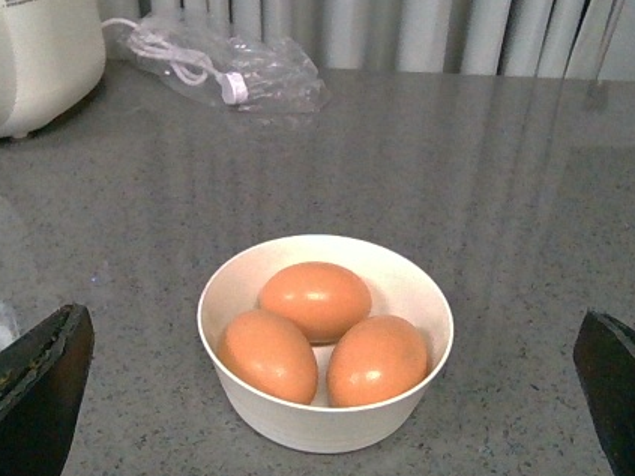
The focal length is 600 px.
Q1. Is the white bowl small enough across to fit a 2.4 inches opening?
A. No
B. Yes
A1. A

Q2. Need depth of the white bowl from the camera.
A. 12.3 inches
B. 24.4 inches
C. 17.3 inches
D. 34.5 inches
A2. A

